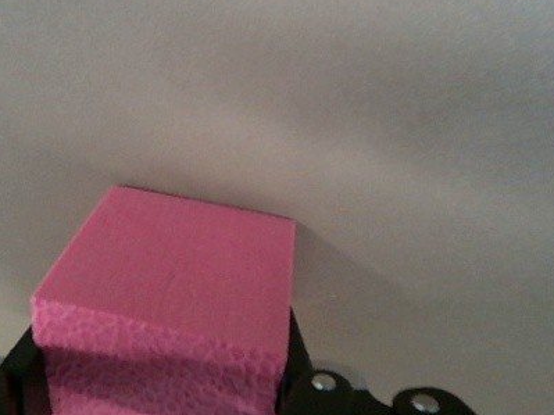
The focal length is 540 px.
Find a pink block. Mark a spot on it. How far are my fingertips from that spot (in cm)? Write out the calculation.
Where the fingertips would meet: pixel (167, 346), depth ≈ 16.4 cm
Pink block: pixel (161, 310), depth ≈ 12.6 cm
Ahead = object depth − fingertip depth = 12.6 − 16.4 = -3.8 cm
Right of the fingertips ≈ 0.1 cm
Down from the fingertips ≈ -2.3 cm
Distance = √(ahead² + right² + down²) = √((-3.8)² + 0.1² + (-2.3)²) = 4.4 cm
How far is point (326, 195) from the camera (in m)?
0.163
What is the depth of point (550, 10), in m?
0.133
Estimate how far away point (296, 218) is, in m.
0.169
